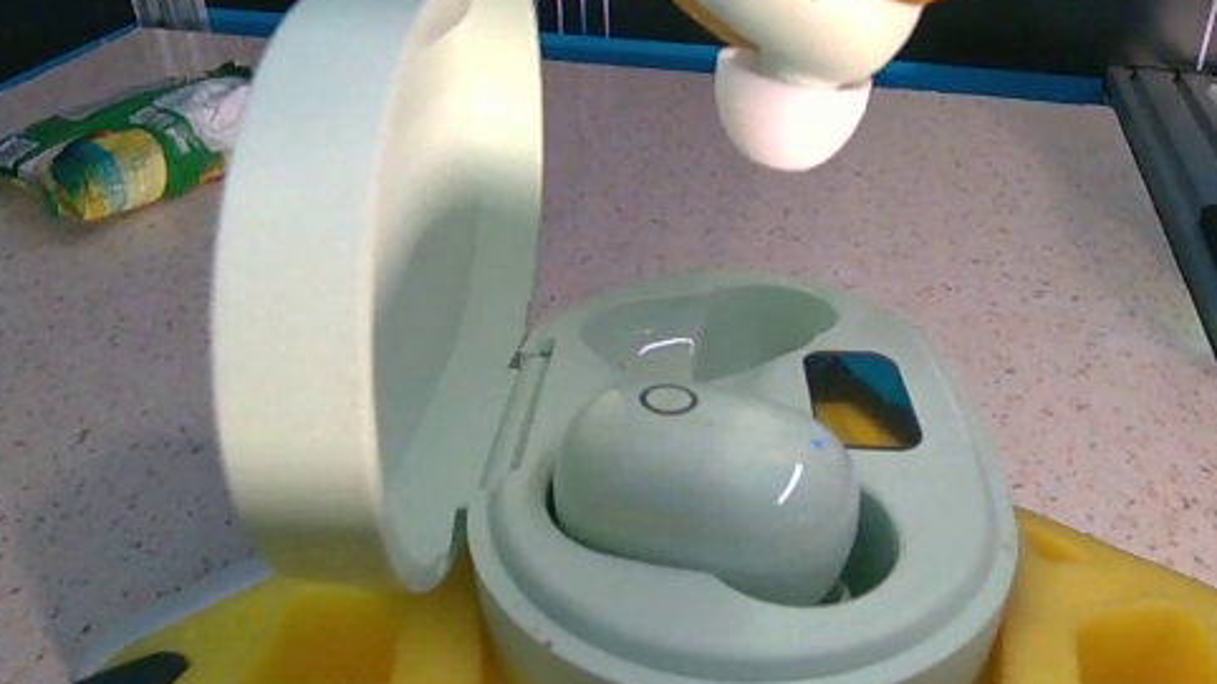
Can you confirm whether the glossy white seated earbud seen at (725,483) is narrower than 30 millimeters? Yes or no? yes
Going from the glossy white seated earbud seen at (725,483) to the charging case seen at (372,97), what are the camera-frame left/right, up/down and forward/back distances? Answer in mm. left: 18 millimeters, up: 23 millimeters, back: 12 millimeters
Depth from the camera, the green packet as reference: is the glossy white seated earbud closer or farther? closer
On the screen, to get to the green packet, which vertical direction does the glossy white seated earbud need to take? up
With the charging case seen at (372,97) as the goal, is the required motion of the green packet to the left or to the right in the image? right
